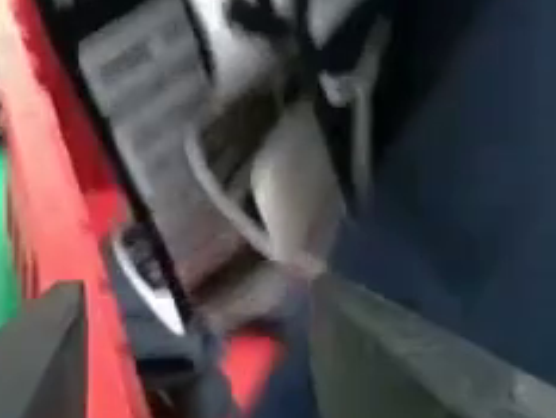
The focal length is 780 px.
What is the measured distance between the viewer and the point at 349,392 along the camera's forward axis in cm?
9.5

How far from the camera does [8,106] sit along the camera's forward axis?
345 mm

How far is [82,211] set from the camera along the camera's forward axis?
0.30 meters

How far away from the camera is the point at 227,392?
46.6 centimetres

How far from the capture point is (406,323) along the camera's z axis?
3.65 inches

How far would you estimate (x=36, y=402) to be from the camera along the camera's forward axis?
0.07m

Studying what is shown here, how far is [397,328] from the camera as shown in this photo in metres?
0.09

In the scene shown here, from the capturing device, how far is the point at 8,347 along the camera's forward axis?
0.253ft
